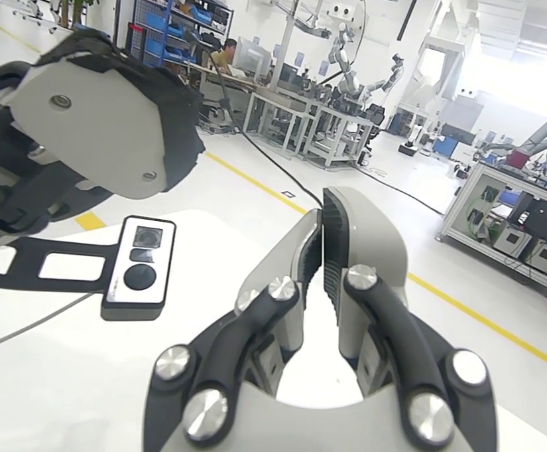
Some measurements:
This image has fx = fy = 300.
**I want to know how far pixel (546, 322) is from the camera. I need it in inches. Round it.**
83in

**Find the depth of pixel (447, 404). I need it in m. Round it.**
0.06m

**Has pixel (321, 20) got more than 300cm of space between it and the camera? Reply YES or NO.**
YES

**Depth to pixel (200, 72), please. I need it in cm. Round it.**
399cm

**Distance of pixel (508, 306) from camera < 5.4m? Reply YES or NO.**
YES

